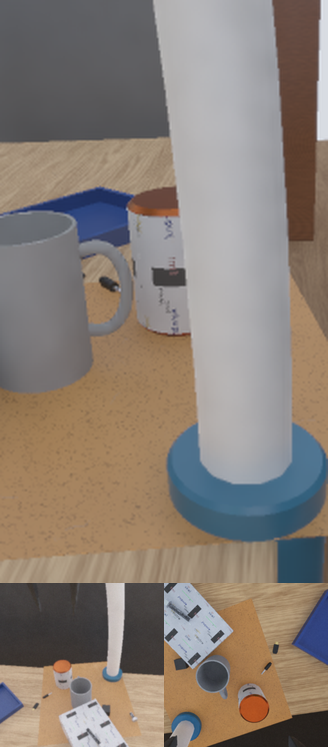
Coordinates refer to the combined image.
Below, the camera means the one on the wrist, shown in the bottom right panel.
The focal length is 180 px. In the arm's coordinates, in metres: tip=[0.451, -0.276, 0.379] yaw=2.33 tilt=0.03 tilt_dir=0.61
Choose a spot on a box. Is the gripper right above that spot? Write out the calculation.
Box: pixel (176, 627)
Spot straight below the gripper: (233, 662)
Gap right in the image ≈ -0.141 m
Gap up in the image ≈ 0.098 m
Image right, in the arm's axes = (cos(yaw), sin(yaw)) = (cos(2.33), sin(2.33)) = (-0.688, 0.725)
Image up, in the arm's axes = (-sin(yaw), cos(yaw)) = (-0.725, -0.688)
Move = gap right × image right + gap up × image up = -0.141 × (-0.688, 0.725) + 0.098 × (-0.725, -0.688) = (0.026, -0.170) m
New position = tip + move = (0.451, -0.276) + (0.026, -0.170) = (0.477, -0.446) m
Distance to move = √(0.026² + (-0.170)²) = 0.172 m
Lined up (within 0.02 m)? 0.172 ≥ 0.02, so no
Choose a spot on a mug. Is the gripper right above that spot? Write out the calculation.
Mug: pixel (214, 675)
Spot straight below the gripper: (233, 662)
Gap right in the image ≈ -0.056 m
Gap up in the image ≈ -0.038 m
Image right, in the arm's axes = (cos(yaw), sin(yaw)) = (cos(2.33), sin(2.33)) = (-0.688, 0.725)
Image up, in the arm's axes = (-sin(yaw), cos(yaw)) = (-0.725, -0.688)
Move = gap right × image right + gap up × image up = -0.056 × (-0.688, 0.725) + (-0.038) × (-0.725, -0.688) = (0.066, -0.014) m
New position = tip + move = (0.451, -0.276) + (0.066, -0.014) = (0.517, -0.290) m
Distance to move = √(0.066² + (-0.014)²) = 0.067 m
Lined up (within 0.02 m)? 0.067 ≥ 0.02, so no
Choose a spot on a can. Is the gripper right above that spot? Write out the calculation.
Can: pixel (252, 703)
Spot straight below the gripper: (233, 662)
Gap right in the image ≈ 0.047 m
Gap up in the image ≈ -0.084 m
Image right, in the arm's axes = (cos(yaw), sin(yaw)) = (cos(2.33), sin(2.33)) = (-0.688, 0.725)
Image up, in the arm's axes = (-sin(yaw), cos(yaw)) = (-0.725, -0.688)
Move = gap right × image right + gap up × image up = 0.047 × (-0.688, 0.725) + (-0.084) × (-0.725, -0.688) = (0.029, 0.092) m
New position = tip + move = (0.451, -0.276) + (0.029, 0.092) = (0.480, -0.184) m
Distance to move = √(0.029² + 0.092²) = 0.096 m
Lined up (within 0.02 m)? 0.096 ≥ 0.02, so no
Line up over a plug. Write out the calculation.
Plug: pixel (266, 667)
Spot straight below the gripper: (233, 662)
Gap right in the image ≈ 0.097 m
Gap up in the image ≈ -0.012 m
Image right, in the arm's axes = (cos(yaw), sin(yaw)) = (cos(2.33), sin(2.33)) = (-0.688, 0.725)
Image up, in the arm's axes = (-sin(yaw), cos(yaw)) = (-0.725, -0.688)
Move = gap right × image right + gap up × image up = 0.097 × (-0.688, 0.725) + (-0.012) × (-0.725, -0.688) = (-0.058, 0.079) m
New position = tip + move = (0.451, -0.276) + (-0.058, 0.079) = (0.393, -0.197) m
Distance to move = √((-0.058)² + 0.079²) = 0.098 m
Lined up to begin with (within 0.02 m)? 0.098 ≥ 0.02, so no
